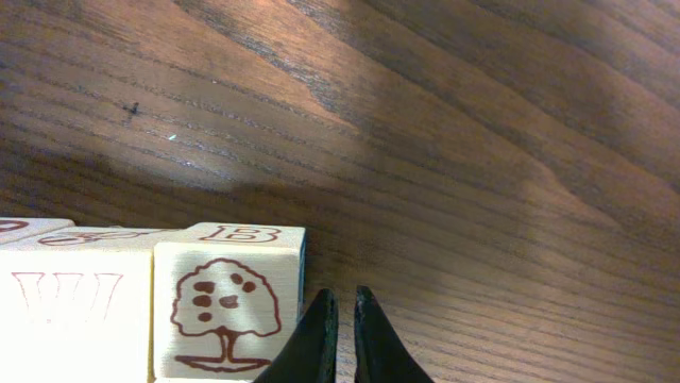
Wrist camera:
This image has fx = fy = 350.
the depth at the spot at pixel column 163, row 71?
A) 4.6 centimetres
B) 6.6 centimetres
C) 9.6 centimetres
C
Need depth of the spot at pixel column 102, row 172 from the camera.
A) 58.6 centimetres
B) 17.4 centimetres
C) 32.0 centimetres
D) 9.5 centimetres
D
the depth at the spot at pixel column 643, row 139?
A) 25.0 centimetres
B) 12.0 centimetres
B
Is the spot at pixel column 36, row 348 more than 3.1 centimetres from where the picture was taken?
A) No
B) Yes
B
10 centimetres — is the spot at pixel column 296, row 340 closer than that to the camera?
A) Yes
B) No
A
